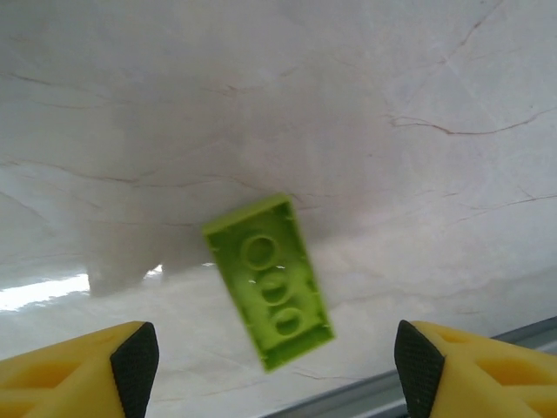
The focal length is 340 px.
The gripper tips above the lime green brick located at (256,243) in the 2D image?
No.
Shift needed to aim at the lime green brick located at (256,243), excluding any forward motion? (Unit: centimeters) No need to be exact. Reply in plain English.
The alignment correction needed for the lime green brick in the tool frame is 1 cm left and 1 cm up.
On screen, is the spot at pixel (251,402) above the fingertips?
No.
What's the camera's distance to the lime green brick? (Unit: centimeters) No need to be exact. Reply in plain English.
The distance from the camera to the lime green brick is 12 cm.
